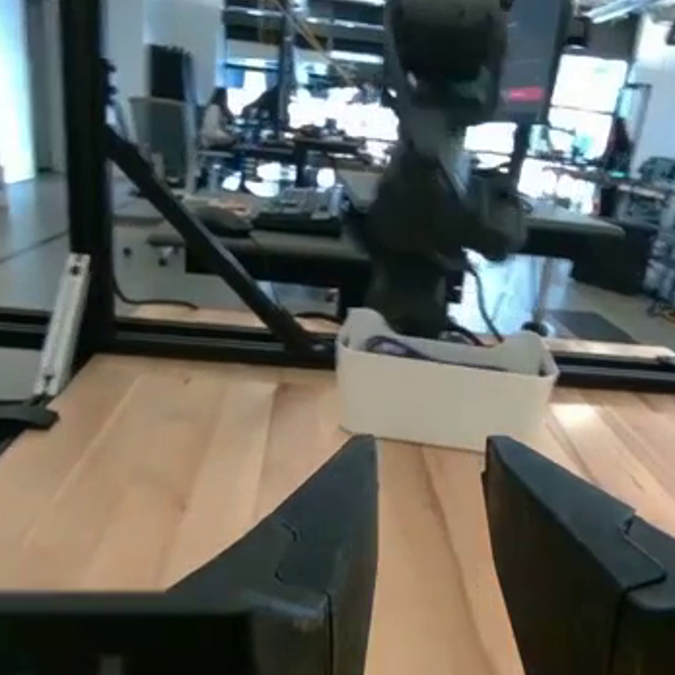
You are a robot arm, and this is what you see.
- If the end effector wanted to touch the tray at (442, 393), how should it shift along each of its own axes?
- It's 44mm right, 170mm down and 400mm forward in the gripper's frame.
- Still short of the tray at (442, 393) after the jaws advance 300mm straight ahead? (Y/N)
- Y
